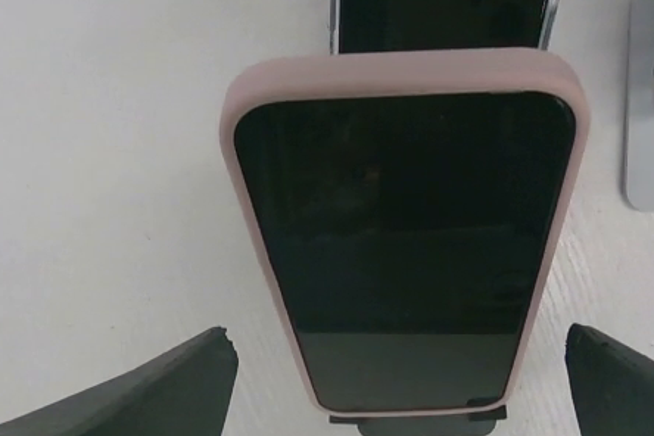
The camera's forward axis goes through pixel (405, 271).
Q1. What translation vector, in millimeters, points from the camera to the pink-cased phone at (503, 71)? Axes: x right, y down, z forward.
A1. 18, -37, 107

